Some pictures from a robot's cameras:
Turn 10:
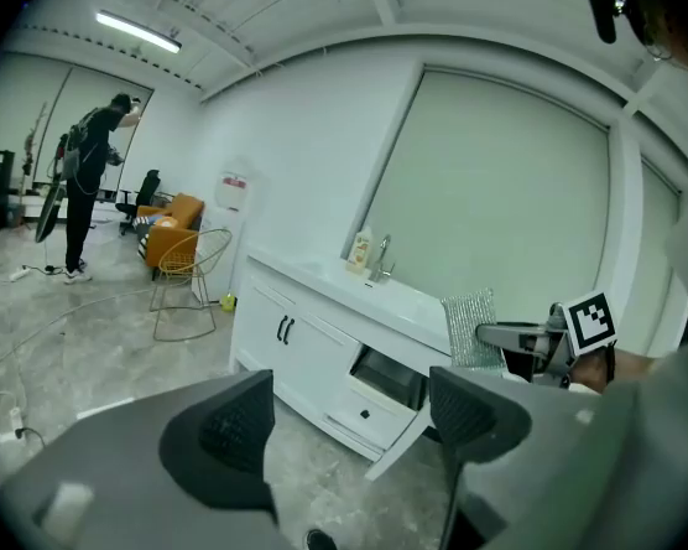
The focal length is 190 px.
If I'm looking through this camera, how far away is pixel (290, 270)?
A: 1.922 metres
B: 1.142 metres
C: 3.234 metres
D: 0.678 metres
D: 0.678 metres
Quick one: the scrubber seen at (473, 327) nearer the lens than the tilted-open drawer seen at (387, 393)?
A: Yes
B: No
A: Yes
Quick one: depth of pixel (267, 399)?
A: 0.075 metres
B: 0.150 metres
A: 0.075 metres
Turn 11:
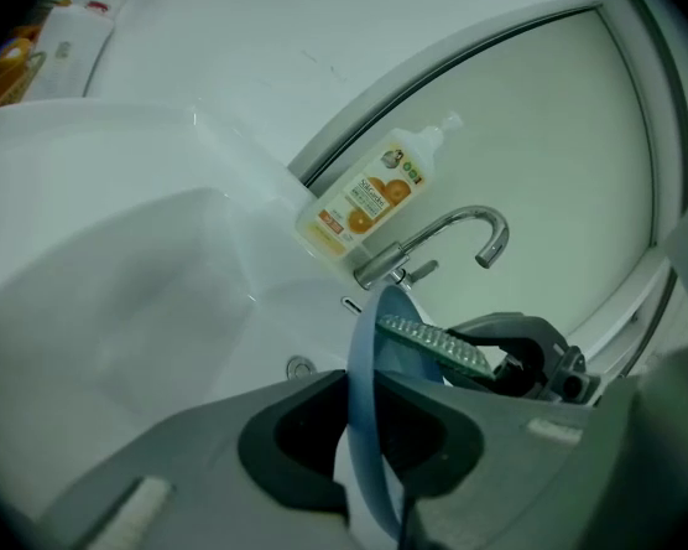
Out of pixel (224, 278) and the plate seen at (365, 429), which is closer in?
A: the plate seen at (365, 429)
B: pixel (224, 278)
A: the plate seen at (365, 429)
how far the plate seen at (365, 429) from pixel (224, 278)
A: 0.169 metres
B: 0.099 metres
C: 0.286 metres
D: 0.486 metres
C: 0.286 metres
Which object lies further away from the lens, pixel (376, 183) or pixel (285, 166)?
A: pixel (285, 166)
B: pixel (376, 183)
A: pixel (285, 166)
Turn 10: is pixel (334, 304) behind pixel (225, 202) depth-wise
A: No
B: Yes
A: No
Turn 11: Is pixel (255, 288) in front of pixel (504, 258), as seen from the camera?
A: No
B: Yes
B: Yes
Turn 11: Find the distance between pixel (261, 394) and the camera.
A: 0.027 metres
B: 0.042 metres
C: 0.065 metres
C: 0.065 metres
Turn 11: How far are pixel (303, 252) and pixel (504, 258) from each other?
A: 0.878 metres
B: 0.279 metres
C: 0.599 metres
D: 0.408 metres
C: 0.599 metres
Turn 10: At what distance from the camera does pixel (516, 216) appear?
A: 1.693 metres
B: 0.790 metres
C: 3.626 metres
B: 0.790 metres
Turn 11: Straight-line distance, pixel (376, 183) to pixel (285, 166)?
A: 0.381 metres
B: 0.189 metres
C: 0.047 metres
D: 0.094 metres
B: 0.189 metres
